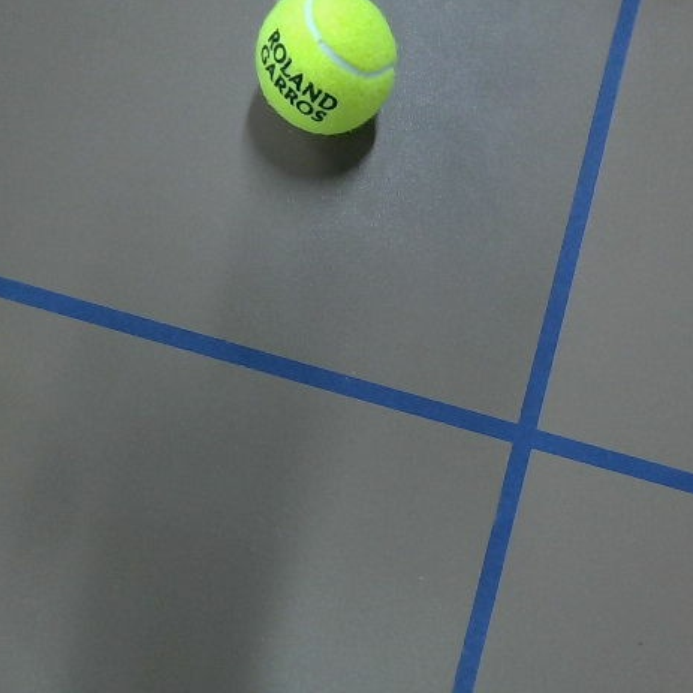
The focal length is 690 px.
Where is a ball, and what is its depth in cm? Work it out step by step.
Location: (327, 56)
Edges: (256, 59), (395, 59)
Size in the image = 395 - 256 = 139 px
Actual size ≈ 6.5 cm
Distance from the camera = focal length * actual size / size in the image = 690 * 6.5 / 139 = 32.3 cm
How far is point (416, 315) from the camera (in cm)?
36.1
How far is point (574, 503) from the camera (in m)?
0.35
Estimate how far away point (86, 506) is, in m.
0.34
